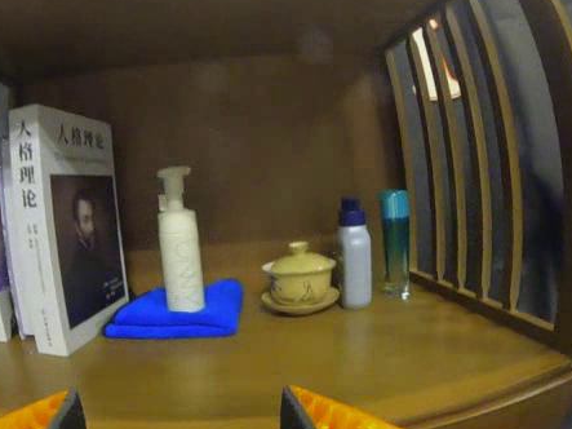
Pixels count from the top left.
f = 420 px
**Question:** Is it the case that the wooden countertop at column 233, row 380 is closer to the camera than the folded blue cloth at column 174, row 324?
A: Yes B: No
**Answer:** A

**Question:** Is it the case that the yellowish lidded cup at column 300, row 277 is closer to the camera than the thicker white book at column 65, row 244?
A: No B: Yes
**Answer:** A

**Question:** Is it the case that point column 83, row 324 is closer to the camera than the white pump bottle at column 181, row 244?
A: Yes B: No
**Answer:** A

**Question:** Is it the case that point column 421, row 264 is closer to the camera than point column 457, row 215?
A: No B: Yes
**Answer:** A

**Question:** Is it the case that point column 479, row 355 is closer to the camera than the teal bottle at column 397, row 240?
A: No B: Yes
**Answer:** B

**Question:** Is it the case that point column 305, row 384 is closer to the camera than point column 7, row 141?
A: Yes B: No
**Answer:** A

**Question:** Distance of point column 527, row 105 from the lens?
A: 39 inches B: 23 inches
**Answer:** A

